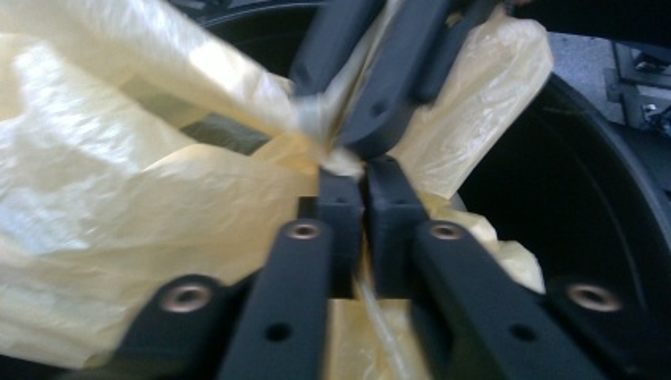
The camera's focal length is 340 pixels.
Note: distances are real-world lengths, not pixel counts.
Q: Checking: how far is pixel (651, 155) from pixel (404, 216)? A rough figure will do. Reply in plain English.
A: The estimated distance from pixel (404, 216) to pixel (651, 155) is 488 millimeters.
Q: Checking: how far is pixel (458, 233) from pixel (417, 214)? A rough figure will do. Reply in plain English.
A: The estimated distance from pixel (417, 214) to pixel (458, 233) is 11 millimeters.
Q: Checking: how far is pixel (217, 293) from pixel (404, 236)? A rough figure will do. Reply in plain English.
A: The estimated distance from pixel (404, 236) to pixel (217, 293) is 45 millimeters.
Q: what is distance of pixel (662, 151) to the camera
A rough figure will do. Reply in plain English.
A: Pixel (662, 151) lies at roughly 415 millimeters from the camera.
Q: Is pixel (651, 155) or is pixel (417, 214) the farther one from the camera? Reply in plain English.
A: Of the two, pixel (651, 155) and pixel (417, 214), the farther is pixel (651, 155).
